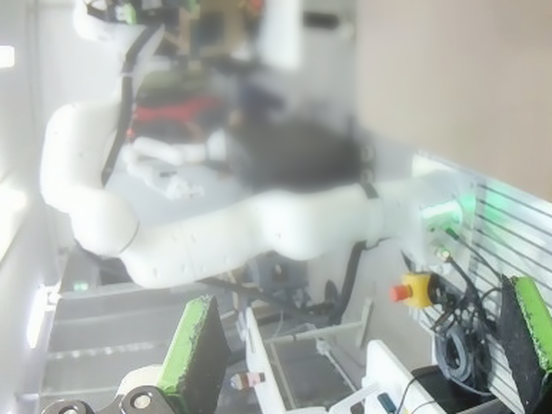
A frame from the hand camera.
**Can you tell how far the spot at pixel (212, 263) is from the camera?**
It's 0.88 m away.

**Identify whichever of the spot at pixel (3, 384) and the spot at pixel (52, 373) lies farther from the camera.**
The farther one is the spot at pixel (52, 373).

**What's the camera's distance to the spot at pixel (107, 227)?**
About 0.77 m.

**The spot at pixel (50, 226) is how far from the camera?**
Depth: 5.41 m.

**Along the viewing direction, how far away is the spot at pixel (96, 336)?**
It's about 4.47 m away.

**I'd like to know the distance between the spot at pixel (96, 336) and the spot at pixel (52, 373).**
The distance is about 0.60 m.

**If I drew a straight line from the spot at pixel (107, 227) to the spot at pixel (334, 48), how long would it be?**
It comes to 2.75 m.

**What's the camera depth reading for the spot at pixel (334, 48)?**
Roughly 3.23 m from the viewpoint.

